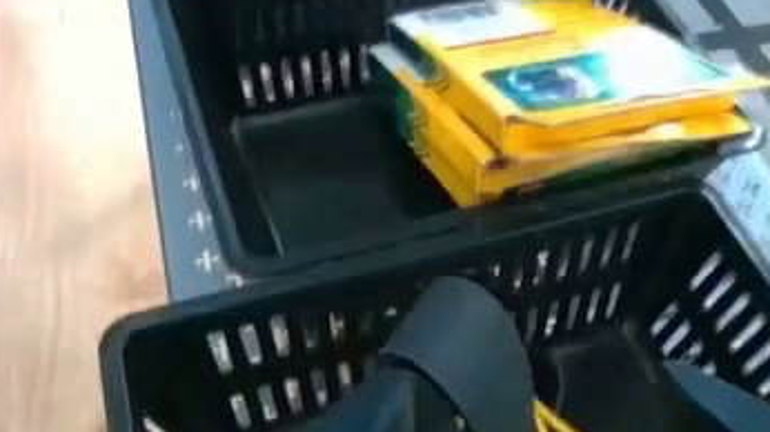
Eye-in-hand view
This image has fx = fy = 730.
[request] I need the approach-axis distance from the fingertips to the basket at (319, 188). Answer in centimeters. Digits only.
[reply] 14.2
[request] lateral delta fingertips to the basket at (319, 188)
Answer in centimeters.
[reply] 6.5 left
